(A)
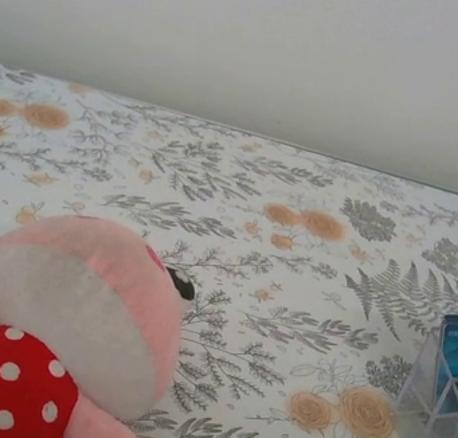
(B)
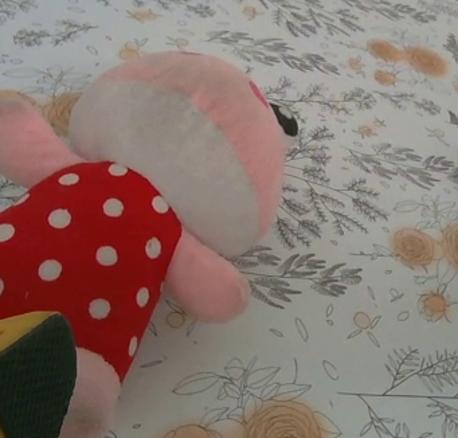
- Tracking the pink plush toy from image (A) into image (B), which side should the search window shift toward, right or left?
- right
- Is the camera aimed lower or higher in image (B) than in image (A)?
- lower
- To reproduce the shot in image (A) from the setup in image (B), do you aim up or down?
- up
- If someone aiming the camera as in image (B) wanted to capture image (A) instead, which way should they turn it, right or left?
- right
